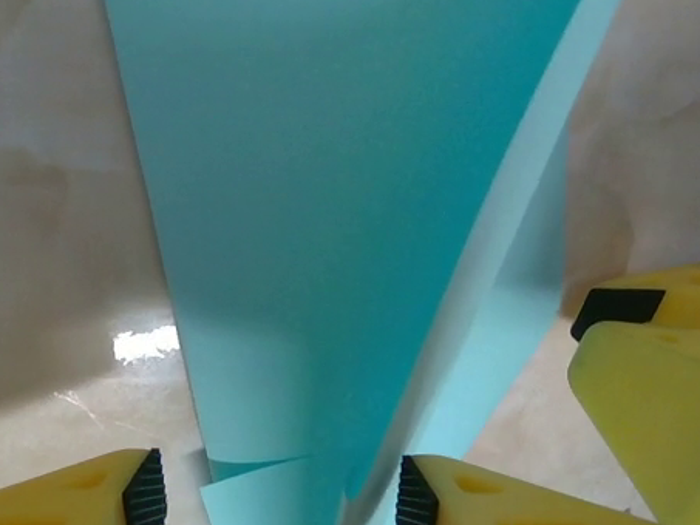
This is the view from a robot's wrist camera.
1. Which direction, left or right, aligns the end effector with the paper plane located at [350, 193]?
right
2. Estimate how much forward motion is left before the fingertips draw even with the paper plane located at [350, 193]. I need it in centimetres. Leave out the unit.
4.1
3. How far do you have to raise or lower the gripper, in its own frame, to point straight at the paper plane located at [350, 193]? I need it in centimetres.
up: 3.2
